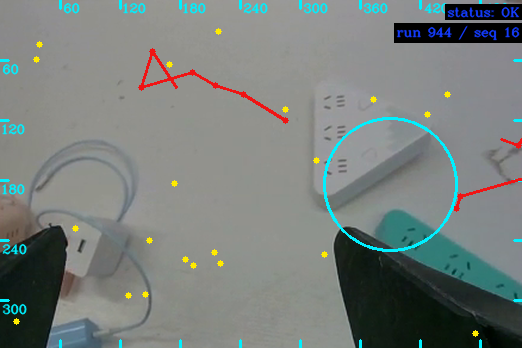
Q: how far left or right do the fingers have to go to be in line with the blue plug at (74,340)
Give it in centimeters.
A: left: 11.3
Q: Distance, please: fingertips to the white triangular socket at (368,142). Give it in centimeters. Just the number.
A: 37.2
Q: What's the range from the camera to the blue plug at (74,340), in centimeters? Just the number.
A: 41.4
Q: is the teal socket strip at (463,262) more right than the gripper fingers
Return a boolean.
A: True
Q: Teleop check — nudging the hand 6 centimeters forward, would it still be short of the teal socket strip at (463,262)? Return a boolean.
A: True
